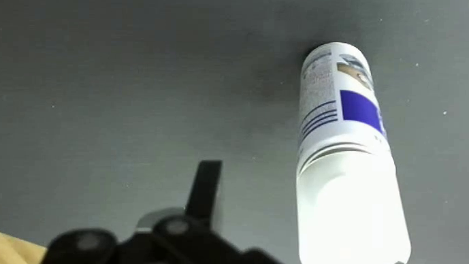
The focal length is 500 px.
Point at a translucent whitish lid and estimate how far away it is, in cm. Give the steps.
Pixel: (355, 243)
Opposite edges: (298, 228), (401, 207)
Size in the image = sqrt((401 - 298)**2 + (228 - 207)**2) = 105 px
True size ~ 6.1 cm
Distance from the camera = focal length * true size / size in the image = 500 * 6.1 / 105 = 29.0 cm
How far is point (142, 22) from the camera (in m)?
0.440
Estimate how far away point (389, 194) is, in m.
0.291
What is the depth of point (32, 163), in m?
0.528
